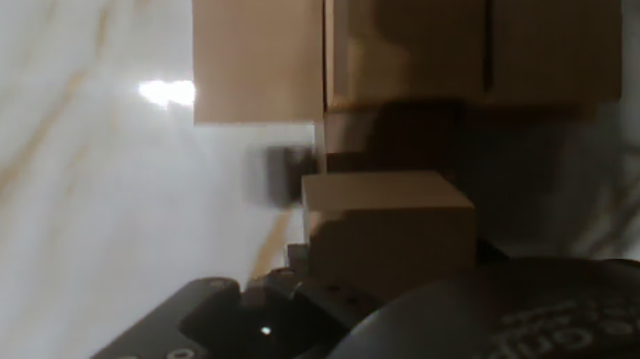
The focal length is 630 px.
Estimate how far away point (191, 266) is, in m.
0.34
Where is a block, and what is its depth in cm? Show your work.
Pixel: (256, 22)
Edges: (194, 55), (322, 54)
Apparent size = sqrt((322 - 194)^2 + (55 - 54)^2) = 128 px
Real size: about 5.6 cm
Distance from the camera = focal length * real size / apparent size = 630 * 5.6 / 128 = 27.6 cm
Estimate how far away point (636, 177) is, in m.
0.34
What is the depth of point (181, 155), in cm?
33.6
